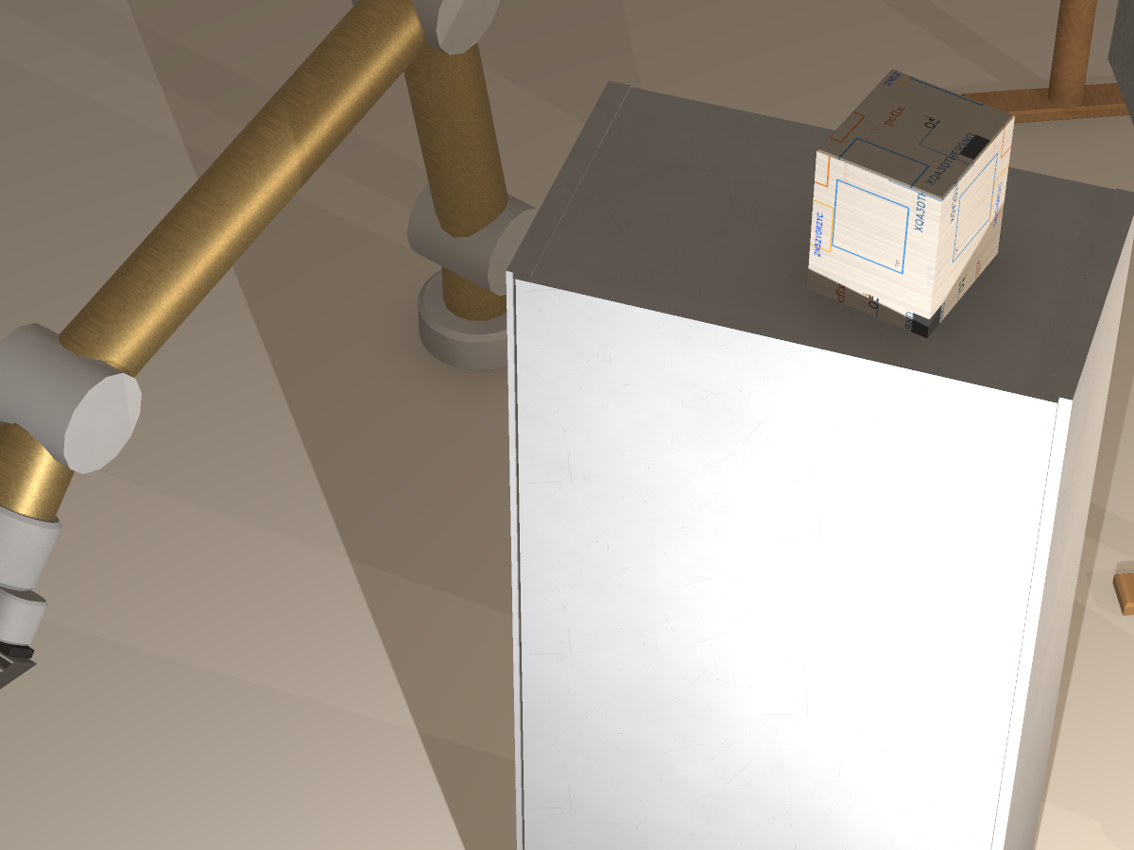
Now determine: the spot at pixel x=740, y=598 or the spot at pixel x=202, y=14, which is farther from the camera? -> The spot at pixel x=202, y=14.
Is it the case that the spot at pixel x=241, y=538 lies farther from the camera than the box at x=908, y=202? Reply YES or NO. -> YES.
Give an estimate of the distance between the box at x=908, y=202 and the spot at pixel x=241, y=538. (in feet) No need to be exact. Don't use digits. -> Three feet.
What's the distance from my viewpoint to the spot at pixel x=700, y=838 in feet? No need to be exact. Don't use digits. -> Six feet.
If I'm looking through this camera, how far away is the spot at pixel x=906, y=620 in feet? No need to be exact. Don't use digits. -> Five feet.
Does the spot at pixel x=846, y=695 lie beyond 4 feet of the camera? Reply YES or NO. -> YES.
